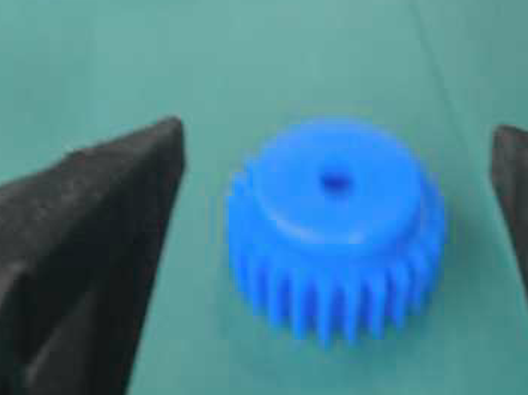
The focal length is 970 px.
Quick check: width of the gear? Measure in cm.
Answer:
7.9 cm
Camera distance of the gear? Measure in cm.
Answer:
32.6 cm
